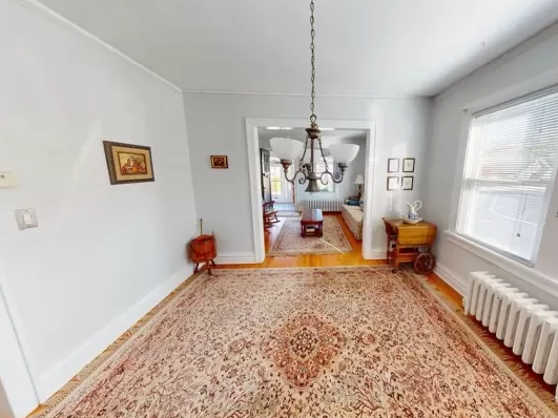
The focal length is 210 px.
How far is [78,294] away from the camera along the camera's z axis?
1923 millimetres

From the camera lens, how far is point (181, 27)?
1.63m

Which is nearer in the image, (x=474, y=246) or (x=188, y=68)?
(x=474, y=246)

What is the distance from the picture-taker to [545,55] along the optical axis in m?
1.04

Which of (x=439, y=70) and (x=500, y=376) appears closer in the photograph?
(x=500, y=376)

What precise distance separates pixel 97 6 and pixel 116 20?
0.11m

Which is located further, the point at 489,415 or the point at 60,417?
the point at 60,417

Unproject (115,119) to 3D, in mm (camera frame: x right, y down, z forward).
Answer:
(-1279, -781, 2140)

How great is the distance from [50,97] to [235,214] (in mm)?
1900

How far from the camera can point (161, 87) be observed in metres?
2.58

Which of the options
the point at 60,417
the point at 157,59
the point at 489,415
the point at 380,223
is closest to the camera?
the point at 489,415

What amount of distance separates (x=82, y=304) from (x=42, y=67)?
63.0 inches

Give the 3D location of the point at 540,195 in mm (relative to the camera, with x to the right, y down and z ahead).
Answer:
(2024, -99, 1186)

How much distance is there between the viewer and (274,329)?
1979mm

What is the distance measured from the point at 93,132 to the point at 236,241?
1884mm

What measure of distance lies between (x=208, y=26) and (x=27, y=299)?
2.04 m

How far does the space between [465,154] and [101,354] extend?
12.2ft

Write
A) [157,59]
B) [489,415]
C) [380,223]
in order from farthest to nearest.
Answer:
[380,223] > [157,59] > [489,415]

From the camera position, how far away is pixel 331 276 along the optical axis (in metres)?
2.66

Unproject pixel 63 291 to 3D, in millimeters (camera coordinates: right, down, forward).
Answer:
(-1341, 535, 1834)

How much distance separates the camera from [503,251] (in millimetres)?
1499

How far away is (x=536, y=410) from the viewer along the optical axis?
966 mm

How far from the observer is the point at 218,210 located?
3206 mm
